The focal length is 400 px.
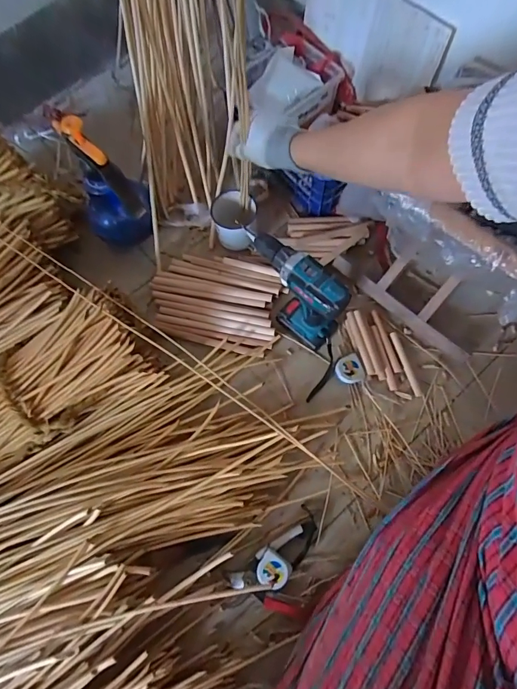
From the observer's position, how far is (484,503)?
31.9 centimetres

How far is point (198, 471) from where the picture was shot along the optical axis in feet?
2.17

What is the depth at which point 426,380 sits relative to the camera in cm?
75.8

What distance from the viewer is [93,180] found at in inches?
27.89

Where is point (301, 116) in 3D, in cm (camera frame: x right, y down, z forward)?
(8.9, -47.3, 82.1)

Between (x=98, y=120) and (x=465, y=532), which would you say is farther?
(x=98, y=120)

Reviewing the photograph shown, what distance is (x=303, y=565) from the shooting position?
66.6 centimetres

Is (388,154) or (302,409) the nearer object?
(388,154)

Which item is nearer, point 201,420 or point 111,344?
point 111,344

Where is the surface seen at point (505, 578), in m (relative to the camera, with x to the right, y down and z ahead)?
(0.173, 0.165, 0.278)

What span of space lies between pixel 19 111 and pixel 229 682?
126.8 cm

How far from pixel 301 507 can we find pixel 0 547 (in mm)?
490

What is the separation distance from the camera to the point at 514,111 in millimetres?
245

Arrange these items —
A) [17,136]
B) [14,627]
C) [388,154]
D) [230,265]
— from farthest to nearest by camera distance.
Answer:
1. [17,136]
2. [230,265]
3. [14,627]
4. [388,154]

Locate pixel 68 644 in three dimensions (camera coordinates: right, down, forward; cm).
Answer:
(-26.3, 41.5, 54.7)

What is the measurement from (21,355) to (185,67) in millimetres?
638

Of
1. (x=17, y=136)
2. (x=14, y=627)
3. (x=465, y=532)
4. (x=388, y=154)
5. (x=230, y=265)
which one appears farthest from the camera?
(x=17, y=136)

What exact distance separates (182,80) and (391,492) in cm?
87.7

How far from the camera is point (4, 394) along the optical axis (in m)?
0.65

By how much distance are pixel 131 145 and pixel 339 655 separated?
45.36 inches

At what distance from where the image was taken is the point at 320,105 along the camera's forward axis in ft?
2.71

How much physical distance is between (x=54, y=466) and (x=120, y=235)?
45.1 cm

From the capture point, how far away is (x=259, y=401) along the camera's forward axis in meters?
0.76
